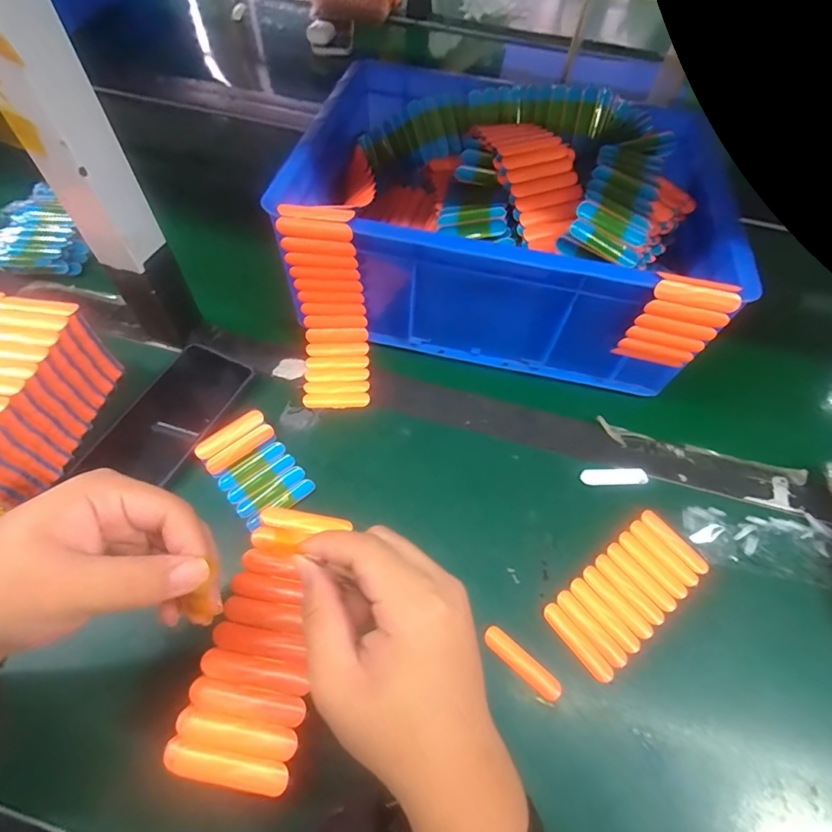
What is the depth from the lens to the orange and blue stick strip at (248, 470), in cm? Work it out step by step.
Opposite edges: (230, 422), (292, 507)
True size across the view ≈ 9.2 cm
Size in the image = √((292 - 230)² + (507 - 422)²) = 105 px
Focal length ≈ 460 px
Depth = focal length · true size / size in the image = 460 · 9.2 / 105 = 40.3 cm
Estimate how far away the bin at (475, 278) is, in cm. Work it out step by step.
Opposite edges: (262, 199), (761, 279)
True size across the view ≈ 53.7 cm
Size in the image = √((761 - 262)² + (279 - 199)²) = 505 px
Depth = focal length · true size / size in the image = 460 · 53.7 / 505 = 48.9 cm
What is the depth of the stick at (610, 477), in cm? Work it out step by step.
Opposite edges: (579, 478), (648, 476)
True size across the view ≈ 6.2 cm
Size in the image = √((648 - 579)² + (478 - 476)²) = 69 px
Depth = focal length · true size / size in the image = 460 · 6.2 / 69 = 41.3 cm
